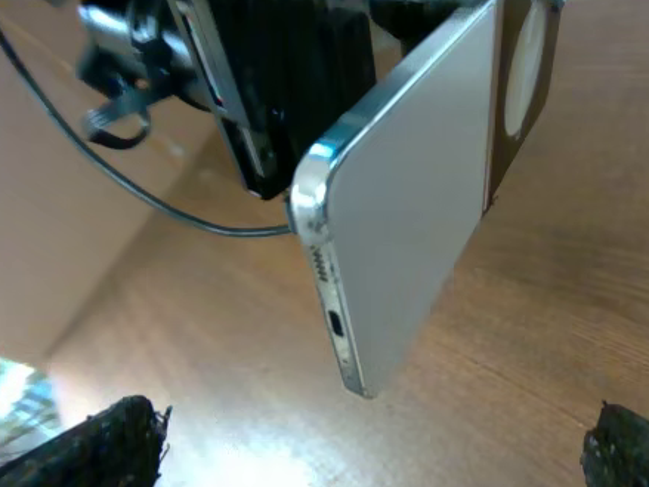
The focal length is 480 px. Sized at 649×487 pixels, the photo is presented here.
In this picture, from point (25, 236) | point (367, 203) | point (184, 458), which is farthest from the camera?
point (25, 236)

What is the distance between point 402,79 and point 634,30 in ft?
1.25

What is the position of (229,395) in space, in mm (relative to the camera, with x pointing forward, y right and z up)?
(446, -84, -139)

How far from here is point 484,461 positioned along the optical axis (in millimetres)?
264

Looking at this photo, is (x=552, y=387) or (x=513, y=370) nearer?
(x=552, y=387)

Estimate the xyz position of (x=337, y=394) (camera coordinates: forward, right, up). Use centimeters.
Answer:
(36.3, 1.1, -11.4)

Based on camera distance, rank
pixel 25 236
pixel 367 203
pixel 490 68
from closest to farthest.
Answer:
pixel 367 203 → pixel 490 68 → pixel 25 236

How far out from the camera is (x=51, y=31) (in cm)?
71.2

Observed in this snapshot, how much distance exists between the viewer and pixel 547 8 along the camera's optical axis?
152 millimetres

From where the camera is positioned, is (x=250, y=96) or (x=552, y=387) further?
(x=552, y=387)

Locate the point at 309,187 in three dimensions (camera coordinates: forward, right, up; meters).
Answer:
(0.081, -0.002, 0.009)

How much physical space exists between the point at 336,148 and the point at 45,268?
2.678 ft

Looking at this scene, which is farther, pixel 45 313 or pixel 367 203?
pixel 45 313

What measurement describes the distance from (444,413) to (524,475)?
62 millimetres

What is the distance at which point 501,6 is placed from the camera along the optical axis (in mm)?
119

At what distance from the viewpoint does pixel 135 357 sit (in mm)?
603

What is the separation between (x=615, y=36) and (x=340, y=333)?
0.40m

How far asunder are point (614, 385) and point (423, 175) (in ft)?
0.68

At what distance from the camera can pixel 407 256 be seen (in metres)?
0.11

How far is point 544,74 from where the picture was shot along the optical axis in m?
0.17

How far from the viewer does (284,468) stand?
358 mm

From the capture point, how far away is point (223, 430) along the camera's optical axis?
0.43 m

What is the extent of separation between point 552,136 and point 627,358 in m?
0.19
